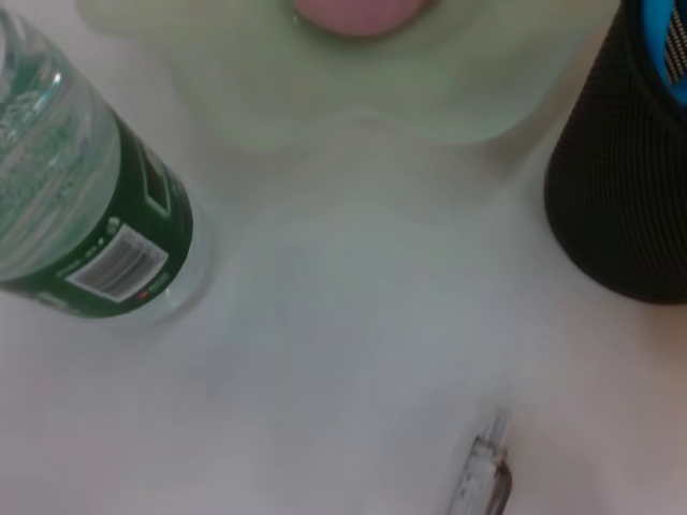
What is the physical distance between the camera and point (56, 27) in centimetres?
28.1

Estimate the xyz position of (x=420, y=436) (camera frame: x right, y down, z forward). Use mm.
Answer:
(23, 59, 219)

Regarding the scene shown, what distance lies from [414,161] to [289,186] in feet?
0.160

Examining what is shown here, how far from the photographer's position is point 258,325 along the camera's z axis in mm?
235

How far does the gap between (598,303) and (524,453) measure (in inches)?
2.25

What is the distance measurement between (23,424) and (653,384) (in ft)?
0.714

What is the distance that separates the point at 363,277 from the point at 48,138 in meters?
0.122

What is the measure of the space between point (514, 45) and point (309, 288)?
0.124 meters

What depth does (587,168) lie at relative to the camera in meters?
0.185

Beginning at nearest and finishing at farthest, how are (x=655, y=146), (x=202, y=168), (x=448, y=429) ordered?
(x=655, y=146), (x=448, y=429), (x=202, y=168)

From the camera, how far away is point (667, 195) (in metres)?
0.156

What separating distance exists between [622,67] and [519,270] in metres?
0.096

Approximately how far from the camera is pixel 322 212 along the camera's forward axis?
24.5 cm

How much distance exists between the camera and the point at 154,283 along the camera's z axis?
0.671 feet

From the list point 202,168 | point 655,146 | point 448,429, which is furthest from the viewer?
point 202,168

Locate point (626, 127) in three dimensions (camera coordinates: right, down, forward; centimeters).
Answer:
(6.5, -3.1, 15.5)

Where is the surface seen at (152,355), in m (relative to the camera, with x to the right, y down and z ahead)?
(-0.071, 0.035, 0.236)

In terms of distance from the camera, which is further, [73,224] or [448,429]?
[448,429]

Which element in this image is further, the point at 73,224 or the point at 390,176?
the point at 390,176

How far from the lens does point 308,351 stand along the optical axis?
0.757 feet

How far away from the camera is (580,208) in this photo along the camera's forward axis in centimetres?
20.1

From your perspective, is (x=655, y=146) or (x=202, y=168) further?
(x=202, y=168)

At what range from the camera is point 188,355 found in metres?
0.235
